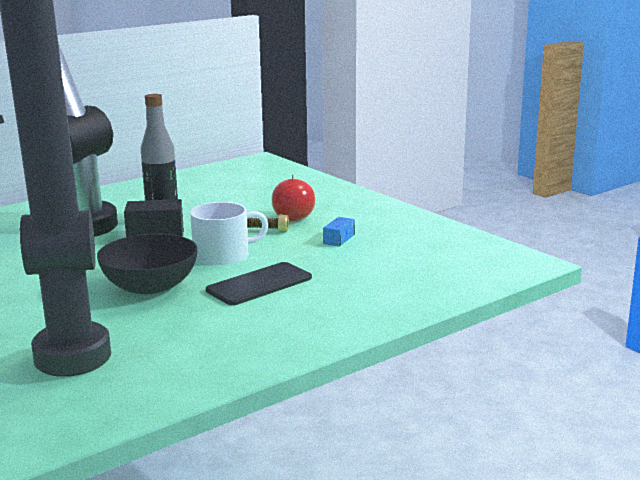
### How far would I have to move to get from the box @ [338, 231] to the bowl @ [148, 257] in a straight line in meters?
0.32

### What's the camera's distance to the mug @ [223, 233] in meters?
1.44

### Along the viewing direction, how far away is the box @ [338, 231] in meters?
1.52

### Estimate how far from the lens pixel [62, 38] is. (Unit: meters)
1.77

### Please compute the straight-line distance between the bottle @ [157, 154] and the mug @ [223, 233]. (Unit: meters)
0.24

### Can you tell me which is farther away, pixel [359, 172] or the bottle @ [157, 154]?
pixel [359, 172]

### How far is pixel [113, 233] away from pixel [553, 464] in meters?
1.15

